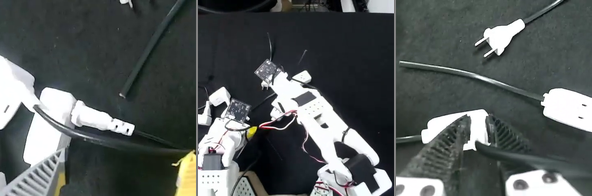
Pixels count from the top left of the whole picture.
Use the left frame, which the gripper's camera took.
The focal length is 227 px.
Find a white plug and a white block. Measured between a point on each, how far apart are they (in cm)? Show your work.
White plug: at (99, 121), depth ≈ 14.3 cm
White block: at (46, 128), depth ≈ 14.1 cm
Offset in the image plane ≈ 3.3 cm
Depth offset = 14.3 - 14.1 = 0.2 cm
Straight-line distance = √(offset in the image plane² + depth offset²) = √(3.3² + 0.2²) = 3.3 cm
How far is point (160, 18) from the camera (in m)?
0.17
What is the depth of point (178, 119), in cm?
14.6
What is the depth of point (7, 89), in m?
0.15
